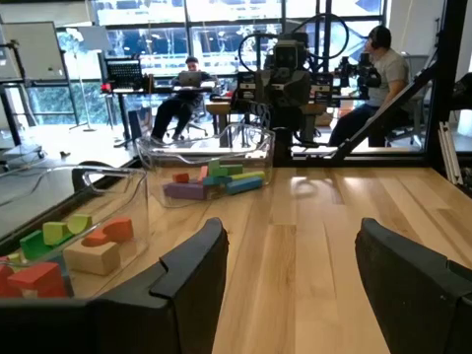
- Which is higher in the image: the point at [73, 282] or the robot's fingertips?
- The robot's fingertips.
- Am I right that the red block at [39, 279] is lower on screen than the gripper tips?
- Yes.
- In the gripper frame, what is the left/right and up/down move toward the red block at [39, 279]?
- Left 22.0 centimeters, down 13.5 centimeters.
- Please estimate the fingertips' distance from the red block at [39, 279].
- 29.9 centimeters.
